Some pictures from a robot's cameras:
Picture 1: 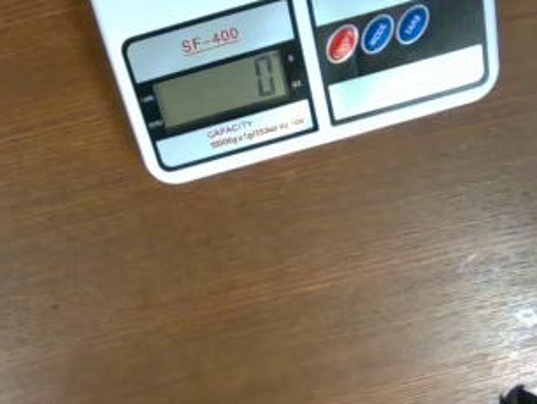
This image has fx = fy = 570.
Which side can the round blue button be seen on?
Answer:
Right
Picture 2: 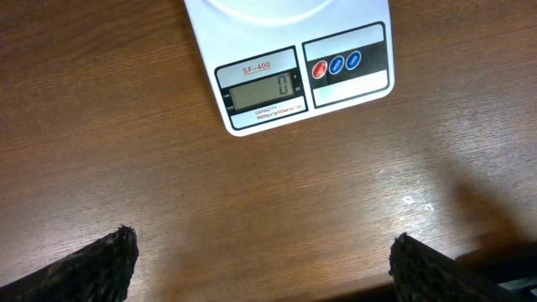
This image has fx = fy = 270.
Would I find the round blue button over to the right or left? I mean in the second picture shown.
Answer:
Right
